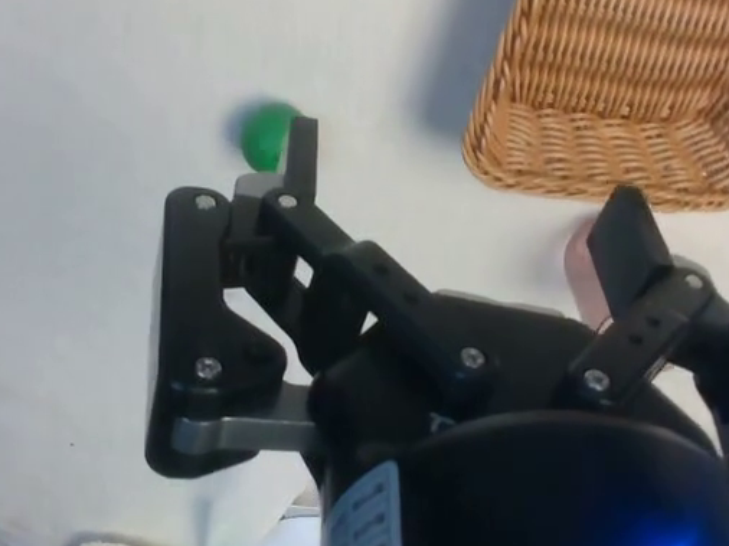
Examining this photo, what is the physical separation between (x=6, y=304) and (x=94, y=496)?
230 mm

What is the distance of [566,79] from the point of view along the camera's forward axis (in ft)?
1.724

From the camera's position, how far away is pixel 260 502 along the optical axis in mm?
789

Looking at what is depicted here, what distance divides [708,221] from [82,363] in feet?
1.531

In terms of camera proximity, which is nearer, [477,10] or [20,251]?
[477,10]

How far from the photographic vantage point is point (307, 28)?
50.9 cm

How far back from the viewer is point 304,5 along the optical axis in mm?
500

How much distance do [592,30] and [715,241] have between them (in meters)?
0.204

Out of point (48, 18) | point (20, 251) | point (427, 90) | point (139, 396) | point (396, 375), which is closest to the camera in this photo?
point (396, 375)

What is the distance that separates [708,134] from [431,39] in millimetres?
182

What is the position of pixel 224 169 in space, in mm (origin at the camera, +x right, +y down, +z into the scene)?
(-91, -67, 564)

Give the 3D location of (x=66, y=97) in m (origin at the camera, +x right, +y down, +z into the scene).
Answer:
(-0.178, -0.105, 0.525)

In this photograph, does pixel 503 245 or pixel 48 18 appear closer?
pixel 48 18

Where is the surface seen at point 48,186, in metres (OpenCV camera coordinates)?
(-0.204, -0.056, 0.563)

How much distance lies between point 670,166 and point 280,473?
1.368 ft

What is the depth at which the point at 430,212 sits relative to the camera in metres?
0.598

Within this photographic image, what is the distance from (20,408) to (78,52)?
0.320 metres

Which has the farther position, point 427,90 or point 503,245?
point 503,245

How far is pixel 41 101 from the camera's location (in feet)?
1.724

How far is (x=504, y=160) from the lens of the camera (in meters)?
0.509

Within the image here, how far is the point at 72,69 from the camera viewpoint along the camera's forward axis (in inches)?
20.25

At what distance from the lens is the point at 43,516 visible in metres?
0.785

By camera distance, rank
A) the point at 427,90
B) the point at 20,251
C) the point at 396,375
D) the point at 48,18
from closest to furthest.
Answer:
the point at 396,375
the point at 48,18
the point at 427,90
the point at 20,251
